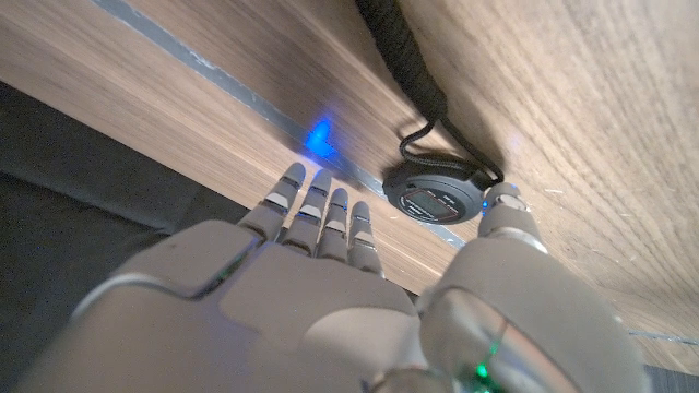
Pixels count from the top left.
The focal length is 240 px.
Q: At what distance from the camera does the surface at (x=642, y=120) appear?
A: 9.6 cm
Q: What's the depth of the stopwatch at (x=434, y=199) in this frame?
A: 16.0 cm
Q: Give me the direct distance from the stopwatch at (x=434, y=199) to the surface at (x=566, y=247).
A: 11.9 cm
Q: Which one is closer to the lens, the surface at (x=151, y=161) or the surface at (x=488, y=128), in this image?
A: the surface at (x=488, y=128)
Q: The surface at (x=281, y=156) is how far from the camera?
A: 21.0 cm
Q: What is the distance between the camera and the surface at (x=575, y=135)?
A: 11.0 cm
